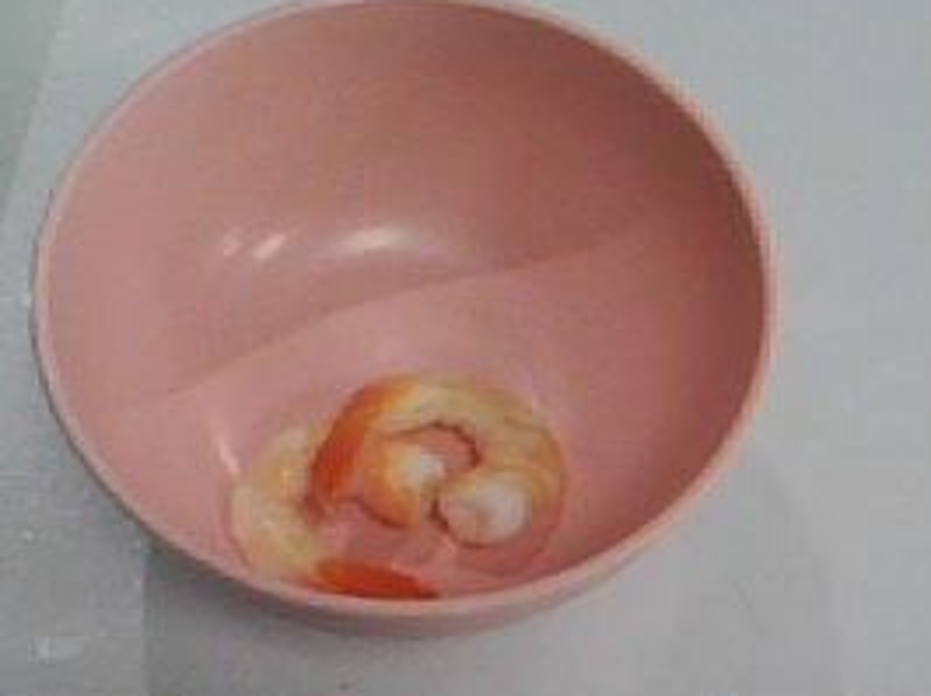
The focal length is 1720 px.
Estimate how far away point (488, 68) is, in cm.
34.7
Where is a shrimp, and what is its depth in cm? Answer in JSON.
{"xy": [376, 463], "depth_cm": 33.2}
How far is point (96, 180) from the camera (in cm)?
32.2
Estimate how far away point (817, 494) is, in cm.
35.4
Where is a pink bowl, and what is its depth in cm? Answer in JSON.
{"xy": [362, 187], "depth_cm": 36.1}
